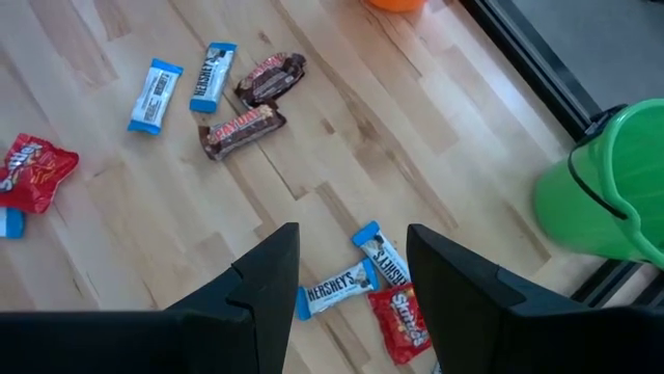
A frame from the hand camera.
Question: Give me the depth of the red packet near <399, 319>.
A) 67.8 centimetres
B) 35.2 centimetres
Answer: B

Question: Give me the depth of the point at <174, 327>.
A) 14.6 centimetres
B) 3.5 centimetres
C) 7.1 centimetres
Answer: B

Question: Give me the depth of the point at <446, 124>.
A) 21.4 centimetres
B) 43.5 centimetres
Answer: B

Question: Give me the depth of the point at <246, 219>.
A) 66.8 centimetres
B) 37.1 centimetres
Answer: B

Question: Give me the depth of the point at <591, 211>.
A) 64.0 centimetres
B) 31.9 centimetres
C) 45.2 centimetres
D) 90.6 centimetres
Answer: B

